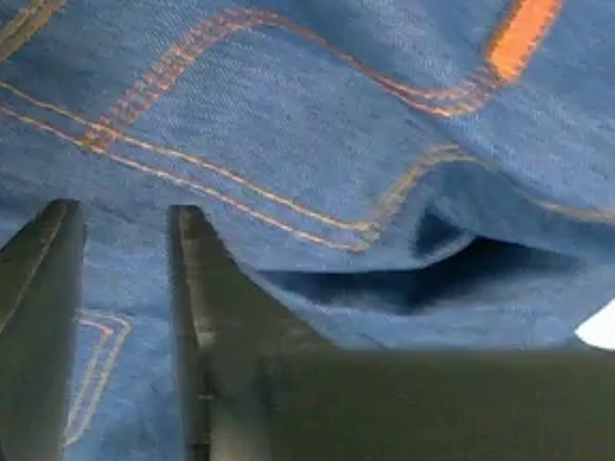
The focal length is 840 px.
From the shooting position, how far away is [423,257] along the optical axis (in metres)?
0.25

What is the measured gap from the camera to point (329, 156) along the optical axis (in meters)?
0.21

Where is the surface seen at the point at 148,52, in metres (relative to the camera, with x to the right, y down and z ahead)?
(-0.031, -0.035, 0.163)

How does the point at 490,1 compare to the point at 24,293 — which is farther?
the point at 490,1

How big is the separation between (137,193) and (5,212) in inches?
1.22

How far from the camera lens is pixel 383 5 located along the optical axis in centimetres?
14.5

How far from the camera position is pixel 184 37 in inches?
6.47

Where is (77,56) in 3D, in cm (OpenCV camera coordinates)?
(-4.4, -3.4, 15.7)

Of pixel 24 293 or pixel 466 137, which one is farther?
pixel 466 137

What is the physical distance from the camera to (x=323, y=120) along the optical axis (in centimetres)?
20.3

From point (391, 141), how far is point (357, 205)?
0.02 meters

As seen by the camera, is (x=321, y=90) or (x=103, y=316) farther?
(x=103, y=316)

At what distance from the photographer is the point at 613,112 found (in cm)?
19.8

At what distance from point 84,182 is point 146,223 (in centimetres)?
2.2

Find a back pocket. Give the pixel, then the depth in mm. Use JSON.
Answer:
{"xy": [231, 35], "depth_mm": 170}

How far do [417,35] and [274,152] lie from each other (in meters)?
0.06

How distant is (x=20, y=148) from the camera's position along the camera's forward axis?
0.560ft

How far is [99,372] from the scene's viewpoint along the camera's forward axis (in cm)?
30.9
